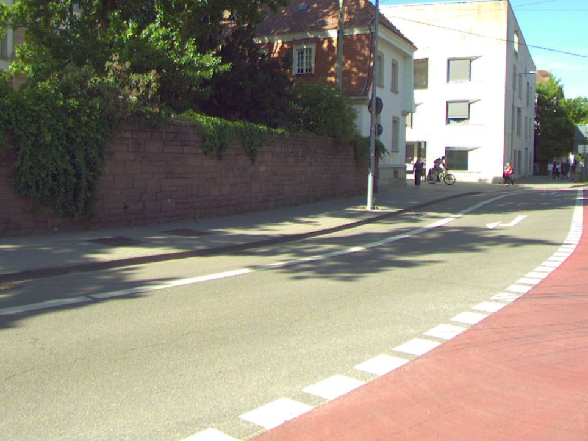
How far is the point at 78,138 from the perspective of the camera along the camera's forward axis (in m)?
11.3

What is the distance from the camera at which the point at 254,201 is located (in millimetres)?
17898

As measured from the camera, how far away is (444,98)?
2013 inches

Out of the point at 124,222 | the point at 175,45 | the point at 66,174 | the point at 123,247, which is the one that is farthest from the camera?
the point at 175,45

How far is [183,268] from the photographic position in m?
9.26

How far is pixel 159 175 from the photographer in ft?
45.4

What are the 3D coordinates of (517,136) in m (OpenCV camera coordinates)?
(17.46, -6.54, 52.42)

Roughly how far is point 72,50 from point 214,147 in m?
5.21

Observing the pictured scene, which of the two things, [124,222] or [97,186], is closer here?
[97,186]

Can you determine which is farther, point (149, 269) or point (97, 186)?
point (97, 186)

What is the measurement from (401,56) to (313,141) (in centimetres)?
1661

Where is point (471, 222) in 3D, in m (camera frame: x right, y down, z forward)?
(4.66, 0.00, 17.64)

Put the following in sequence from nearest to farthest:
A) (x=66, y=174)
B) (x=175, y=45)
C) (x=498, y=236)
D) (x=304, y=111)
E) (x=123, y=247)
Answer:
(x=123, y=247), (x=66, y=174), (x=498, y=236), (x=175, y=45), (x=304, y=111)

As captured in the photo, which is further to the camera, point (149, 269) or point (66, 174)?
point (66, 174)

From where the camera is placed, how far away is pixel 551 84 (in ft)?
265

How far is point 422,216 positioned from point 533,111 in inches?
2158

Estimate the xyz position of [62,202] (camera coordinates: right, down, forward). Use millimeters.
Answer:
(-4515, -308, 11327)

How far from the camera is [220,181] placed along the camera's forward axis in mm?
16058

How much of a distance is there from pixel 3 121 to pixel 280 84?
12562mm

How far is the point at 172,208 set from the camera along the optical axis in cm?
1437

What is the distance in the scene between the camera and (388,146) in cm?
3435

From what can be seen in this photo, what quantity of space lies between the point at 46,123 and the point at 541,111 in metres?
79.7

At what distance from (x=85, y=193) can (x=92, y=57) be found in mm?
5908
